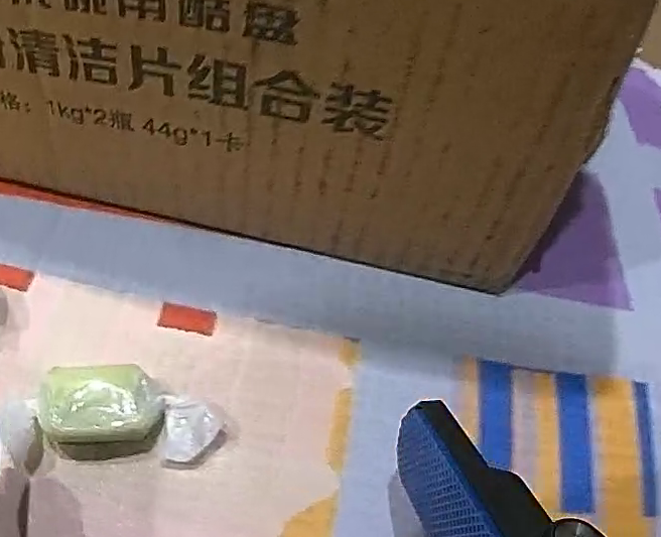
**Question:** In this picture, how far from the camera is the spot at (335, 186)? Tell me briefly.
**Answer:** 146 millimeters.

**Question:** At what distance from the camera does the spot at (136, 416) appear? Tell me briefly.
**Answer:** About 126 millimeters.

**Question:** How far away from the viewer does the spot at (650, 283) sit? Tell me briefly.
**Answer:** That's 187 millimeters.

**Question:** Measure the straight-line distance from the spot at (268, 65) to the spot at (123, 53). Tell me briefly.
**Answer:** About 32 millimeters, straight-line.

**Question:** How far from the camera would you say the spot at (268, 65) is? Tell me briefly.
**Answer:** Somewhere near 121 millimeters.

